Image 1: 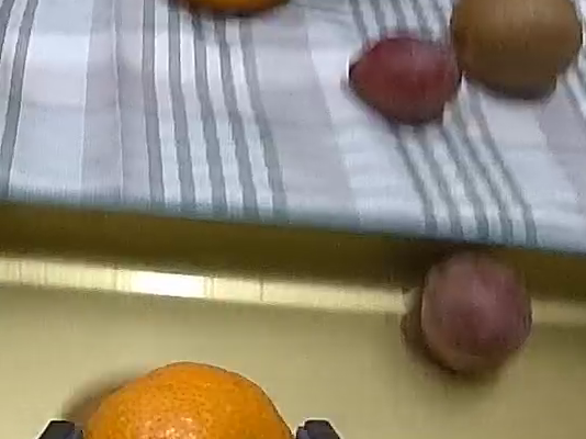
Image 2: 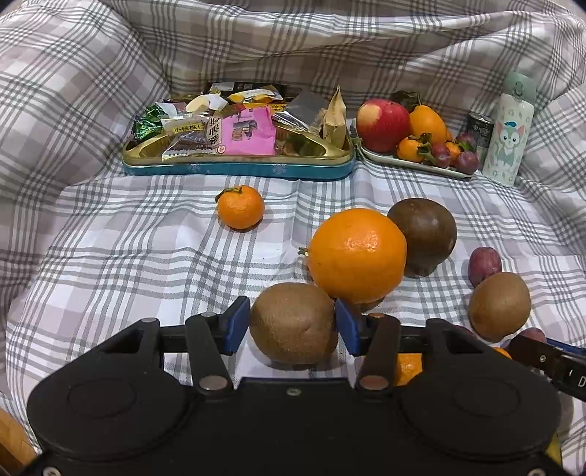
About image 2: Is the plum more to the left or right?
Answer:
right
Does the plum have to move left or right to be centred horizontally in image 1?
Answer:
left
